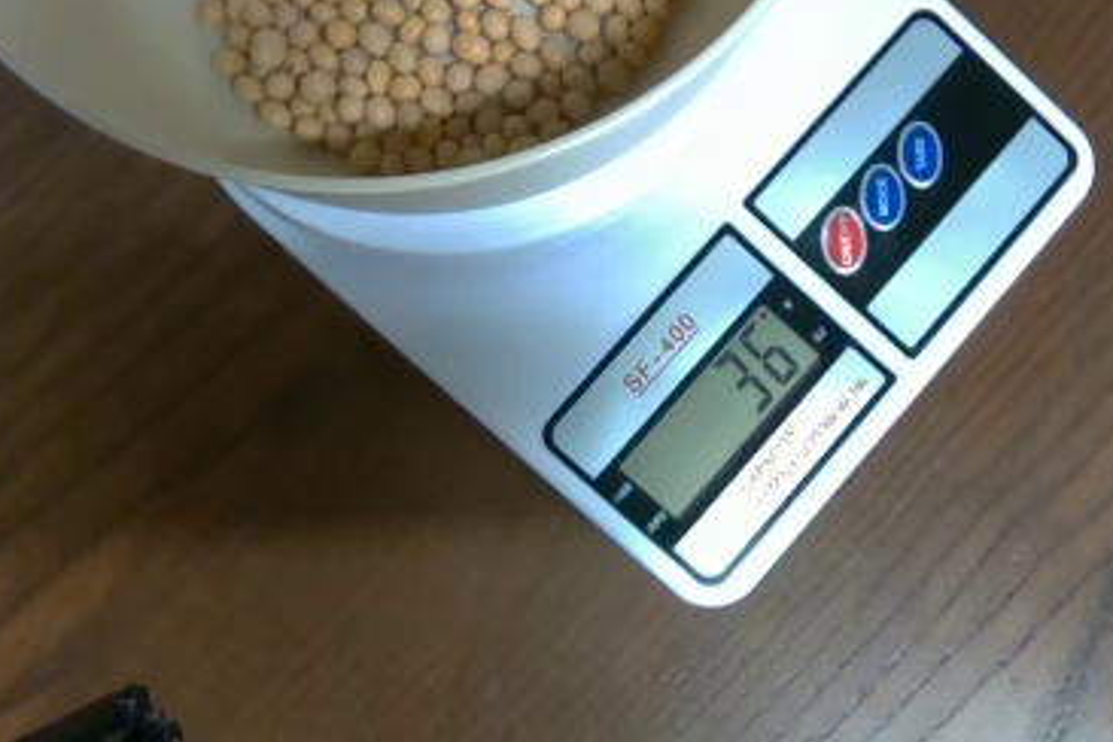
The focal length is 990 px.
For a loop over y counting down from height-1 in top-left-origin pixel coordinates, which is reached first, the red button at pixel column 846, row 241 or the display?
the display
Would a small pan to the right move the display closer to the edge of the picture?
no
